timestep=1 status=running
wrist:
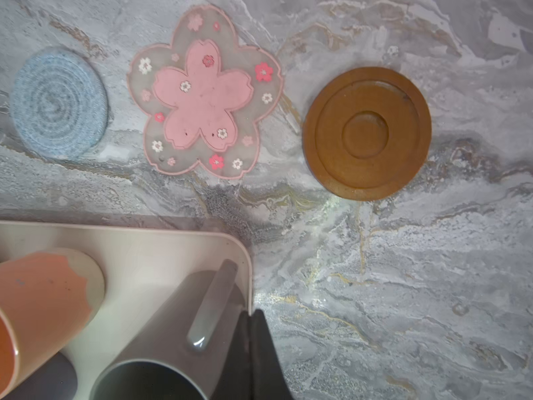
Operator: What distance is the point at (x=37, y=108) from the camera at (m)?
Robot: Roughly 0.218 meters.
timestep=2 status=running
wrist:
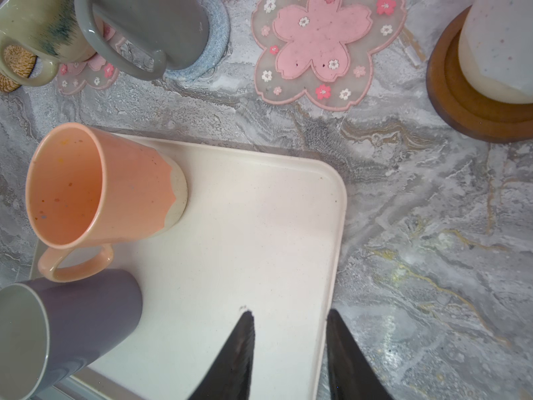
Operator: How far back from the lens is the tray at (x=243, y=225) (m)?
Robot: The depth is 0.232 meters.
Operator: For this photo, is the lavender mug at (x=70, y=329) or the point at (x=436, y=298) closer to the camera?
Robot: Looks like the point at (x=436, y=298).
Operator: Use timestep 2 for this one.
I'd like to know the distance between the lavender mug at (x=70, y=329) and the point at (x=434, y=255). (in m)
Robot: ~0.305 meters
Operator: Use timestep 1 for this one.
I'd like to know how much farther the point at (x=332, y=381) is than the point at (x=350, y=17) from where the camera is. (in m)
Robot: Close to 0.041 meters.
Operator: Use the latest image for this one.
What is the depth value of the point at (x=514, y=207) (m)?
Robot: Estimated at 0.153 meters.
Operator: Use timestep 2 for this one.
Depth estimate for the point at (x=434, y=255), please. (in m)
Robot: The depth is 0.171 meters.
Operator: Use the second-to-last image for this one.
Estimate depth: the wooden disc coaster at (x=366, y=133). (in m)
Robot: Estimated at 0.211 meters.
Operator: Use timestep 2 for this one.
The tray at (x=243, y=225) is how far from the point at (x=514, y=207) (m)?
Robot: About 0.227 meters apart.
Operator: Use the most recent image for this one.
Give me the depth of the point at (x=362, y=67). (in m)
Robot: Depth: 0.199 meters.
